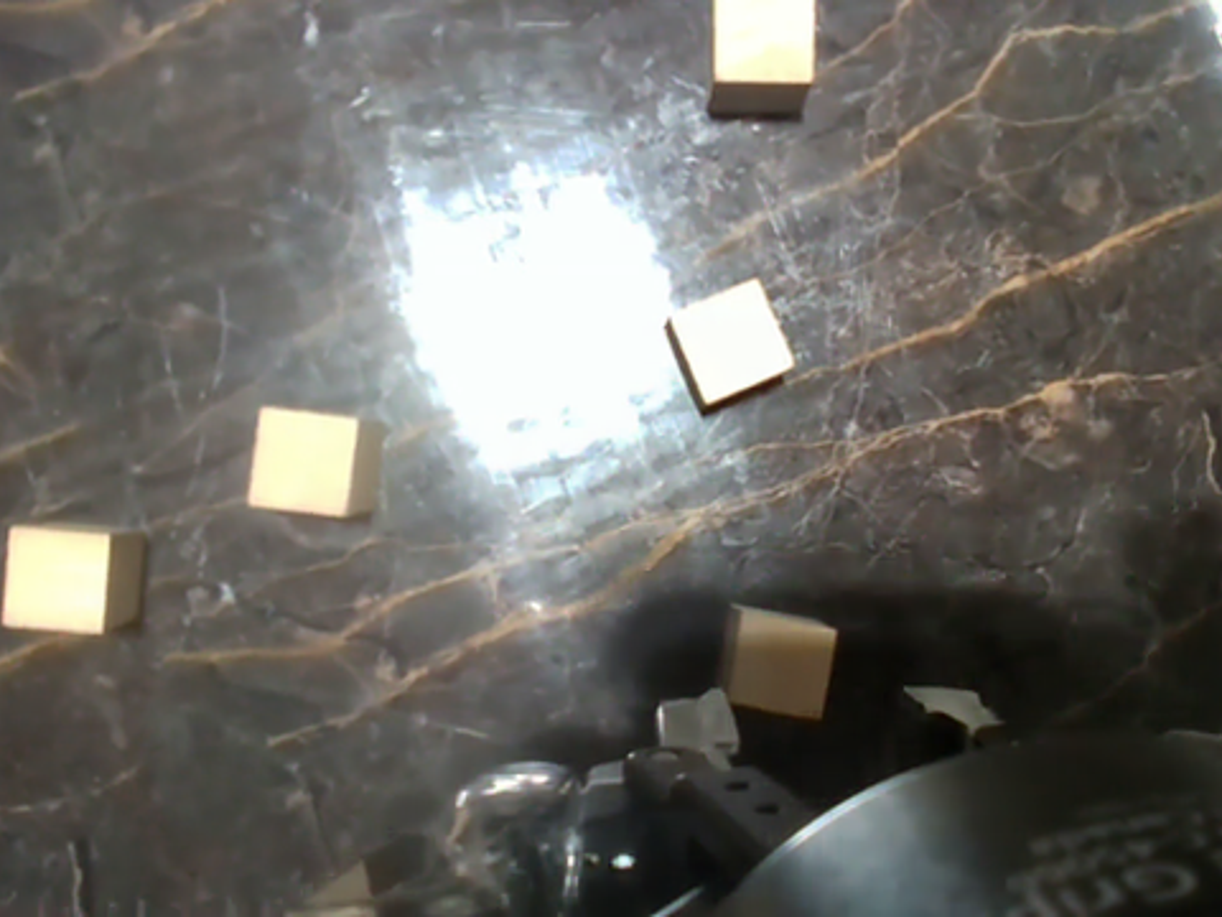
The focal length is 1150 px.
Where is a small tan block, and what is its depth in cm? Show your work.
Pixel: (726, 332)
Opposite edges: (684, 363), (777, 323)
Size in pixels = sqrt((777 - 684)^2 + (363 - 323)^2) = 101 px
Actual size: about 2.0 cm
Depth = focal length * actual size / size in pixels = 1150 * 2.0 / 101 = 22.8 cm
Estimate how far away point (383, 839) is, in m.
0.245
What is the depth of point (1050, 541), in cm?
24.7
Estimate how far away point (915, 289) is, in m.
0.247
